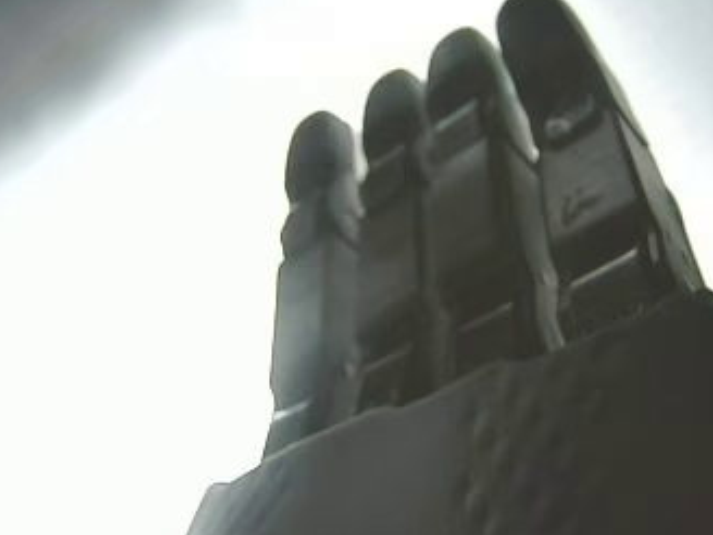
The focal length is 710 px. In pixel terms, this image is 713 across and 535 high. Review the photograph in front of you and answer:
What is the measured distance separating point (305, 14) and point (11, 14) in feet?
0.457

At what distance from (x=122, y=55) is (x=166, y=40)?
0.88 inches

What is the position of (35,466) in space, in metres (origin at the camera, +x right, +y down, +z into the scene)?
(-0.144, 0.089, 0.318)

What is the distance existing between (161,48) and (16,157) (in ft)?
0.291

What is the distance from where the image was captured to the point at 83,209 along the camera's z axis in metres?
0.288

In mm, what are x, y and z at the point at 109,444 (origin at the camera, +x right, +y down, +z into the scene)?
(-106, 76, 303)

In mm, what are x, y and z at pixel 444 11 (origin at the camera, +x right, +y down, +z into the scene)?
(25, -71, 202)

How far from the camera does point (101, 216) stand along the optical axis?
0.286m

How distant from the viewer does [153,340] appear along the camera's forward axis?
0.286 meters

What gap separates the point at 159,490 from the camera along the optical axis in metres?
0.299

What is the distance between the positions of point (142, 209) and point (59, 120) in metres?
0.052

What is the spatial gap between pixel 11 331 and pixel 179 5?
0.532 ft

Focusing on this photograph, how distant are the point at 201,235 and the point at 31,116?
0.092 metres

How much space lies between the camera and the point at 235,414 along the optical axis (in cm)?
27.9

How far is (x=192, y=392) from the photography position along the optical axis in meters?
0.284

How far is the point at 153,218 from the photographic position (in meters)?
0.276

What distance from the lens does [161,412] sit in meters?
0.292

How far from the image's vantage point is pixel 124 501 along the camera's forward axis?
1.002 feet
